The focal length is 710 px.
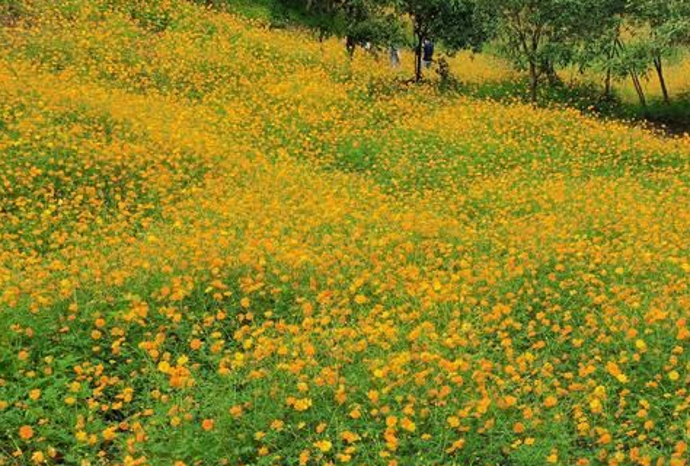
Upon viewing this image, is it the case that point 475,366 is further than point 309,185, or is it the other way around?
point 309,185

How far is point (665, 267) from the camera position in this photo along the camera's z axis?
661 cm

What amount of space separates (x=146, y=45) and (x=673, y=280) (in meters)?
11.7

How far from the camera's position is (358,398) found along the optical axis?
4.81 meters

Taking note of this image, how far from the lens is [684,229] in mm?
7610

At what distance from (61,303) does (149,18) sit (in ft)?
40.2

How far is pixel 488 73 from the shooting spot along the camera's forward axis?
72.8 feet

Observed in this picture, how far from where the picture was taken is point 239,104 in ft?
41.8

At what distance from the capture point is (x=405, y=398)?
473 cm

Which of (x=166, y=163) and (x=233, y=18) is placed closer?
(x=166, y=163)

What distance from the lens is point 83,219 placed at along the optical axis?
8.08 m

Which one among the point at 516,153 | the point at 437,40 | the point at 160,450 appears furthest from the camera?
the point at 437,40

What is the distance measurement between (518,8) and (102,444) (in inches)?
585

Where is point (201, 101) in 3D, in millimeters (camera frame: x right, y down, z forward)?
(-2561, -2363, 12975)

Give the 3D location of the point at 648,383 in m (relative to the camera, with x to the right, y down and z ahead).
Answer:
(2.04, 1.01, 4.67)

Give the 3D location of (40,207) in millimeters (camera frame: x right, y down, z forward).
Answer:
(-3509, -294, 8469)

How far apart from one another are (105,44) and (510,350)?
11402 mm

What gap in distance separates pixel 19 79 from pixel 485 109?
827cm

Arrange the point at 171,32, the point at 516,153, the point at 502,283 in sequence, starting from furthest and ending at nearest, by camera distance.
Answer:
the point at 171,32
the point at 516,153
the point at 502,283

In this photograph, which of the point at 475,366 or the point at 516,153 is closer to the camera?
the point at 475,366

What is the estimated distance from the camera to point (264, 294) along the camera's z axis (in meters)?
6.29

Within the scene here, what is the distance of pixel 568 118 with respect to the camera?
1414 cm

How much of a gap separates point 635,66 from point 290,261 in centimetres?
1194
